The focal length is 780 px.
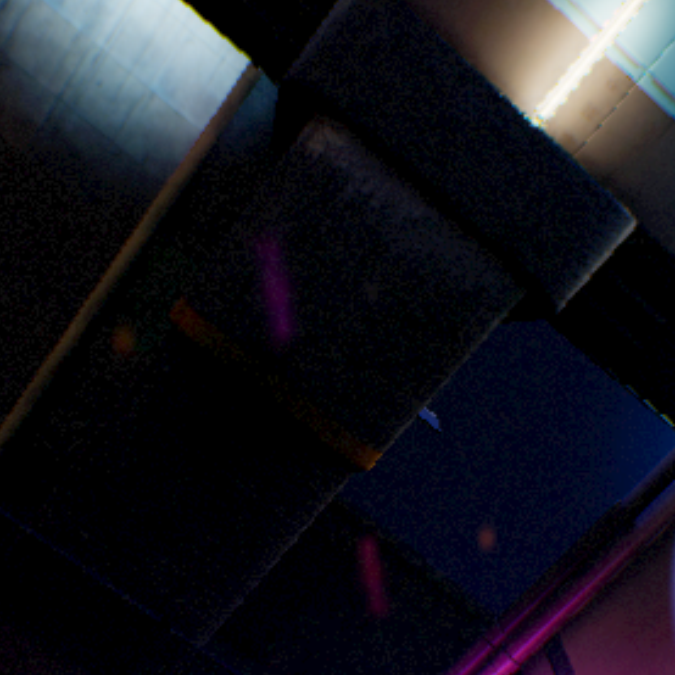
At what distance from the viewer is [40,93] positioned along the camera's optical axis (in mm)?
18846

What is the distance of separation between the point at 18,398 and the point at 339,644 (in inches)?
479

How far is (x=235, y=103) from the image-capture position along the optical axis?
20.0 meters

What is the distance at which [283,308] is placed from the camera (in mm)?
9781

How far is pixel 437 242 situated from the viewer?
956 cm

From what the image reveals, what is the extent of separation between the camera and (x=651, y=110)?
32.6ft

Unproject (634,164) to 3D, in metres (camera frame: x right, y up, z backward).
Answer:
(3.65, 2.02, -10.04)

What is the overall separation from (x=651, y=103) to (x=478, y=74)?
235 centimetres

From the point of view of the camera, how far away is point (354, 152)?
9.41 m

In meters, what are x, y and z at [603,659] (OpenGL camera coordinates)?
(2.05, -2.49, -5.70)

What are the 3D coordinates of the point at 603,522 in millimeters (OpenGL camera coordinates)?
(2229, -1586, -6392)

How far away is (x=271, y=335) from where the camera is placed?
32.3ft

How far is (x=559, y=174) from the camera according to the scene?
9.29 metres

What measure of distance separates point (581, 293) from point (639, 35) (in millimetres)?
4644

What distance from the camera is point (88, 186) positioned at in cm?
1918

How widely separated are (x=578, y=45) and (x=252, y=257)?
15.0ft
